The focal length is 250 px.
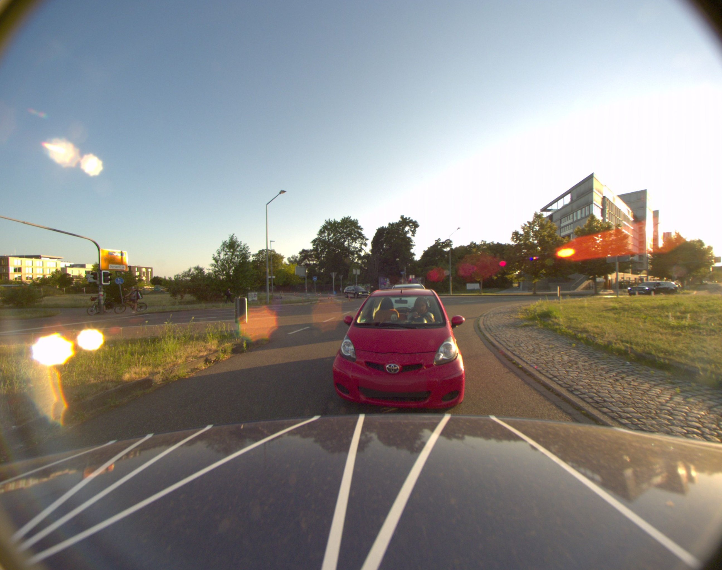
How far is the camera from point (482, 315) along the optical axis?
41.7ft

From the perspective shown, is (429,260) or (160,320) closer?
(160,320)

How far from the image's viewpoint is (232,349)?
6279 millimetres

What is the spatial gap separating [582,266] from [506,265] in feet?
37.9

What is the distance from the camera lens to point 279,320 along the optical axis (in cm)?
1283

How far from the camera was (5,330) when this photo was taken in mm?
12047

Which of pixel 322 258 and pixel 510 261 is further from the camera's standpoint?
pixel 322 258

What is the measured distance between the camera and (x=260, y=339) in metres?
7.89

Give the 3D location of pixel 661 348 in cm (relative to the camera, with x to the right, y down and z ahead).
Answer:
(595, 120, 504)

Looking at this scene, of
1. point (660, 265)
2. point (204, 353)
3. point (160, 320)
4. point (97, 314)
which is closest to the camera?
point (204, 353)

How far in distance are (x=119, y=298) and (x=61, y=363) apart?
2541 centimetres

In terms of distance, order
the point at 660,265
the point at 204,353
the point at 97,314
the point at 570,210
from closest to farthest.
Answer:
the point at 204,353 → the point at 97,314 → the point at 660,265 → the point at 570,210

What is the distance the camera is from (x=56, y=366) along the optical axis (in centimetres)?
469

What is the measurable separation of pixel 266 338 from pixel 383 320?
513 centimetres

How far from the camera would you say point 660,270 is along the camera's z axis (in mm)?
51587

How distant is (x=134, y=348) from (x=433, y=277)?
57406 mm

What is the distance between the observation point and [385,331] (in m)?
4.62

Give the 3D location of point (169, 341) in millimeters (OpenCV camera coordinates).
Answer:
(-5076, 1407, 6677)

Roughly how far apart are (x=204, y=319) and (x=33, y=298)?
25.7 m

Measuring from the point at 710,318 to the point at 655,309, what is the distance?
241 centimetres

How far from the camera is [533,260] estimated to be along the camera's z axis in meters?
38.4

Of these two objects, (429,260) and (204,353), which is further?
(429,260)

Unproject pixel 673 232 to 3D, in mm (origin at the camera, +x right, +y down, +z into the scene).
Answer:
(70656, -12559, 57540)
